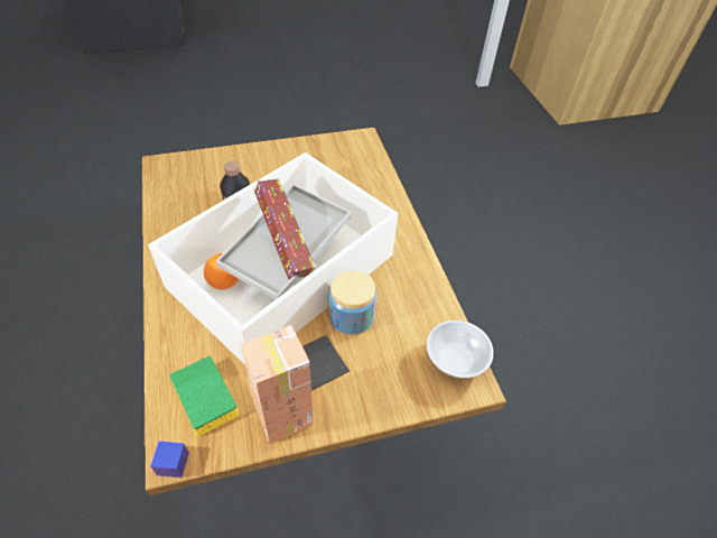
Q1. Quick one: depth of the sponge at pixel (204, 395)?
A1. 85.0 cm

Q2. Give me the depth of the cube at pixel (169, 458).
A2. 77.6 cm

Q3. checking depth order, the surface at (482, 415) or the surface at (310, 237) nearer the camera?
A3. the surface at (310, 237)

Q4. How far from the sponge at pixel (204, 395) is the surface at (369, 68)?
A4. 232.0 cm

Q5. What's the z-distance of the bowl at pixel (459, 350) from the camera?
A5. 95.7 cm

Q6. How far away from the viewer does the box at pixel (283, 229) sit?
A6. 95.8 cm

Q7. Let me know the depth of the surface at (229, 169).
A7. 103.0 cm

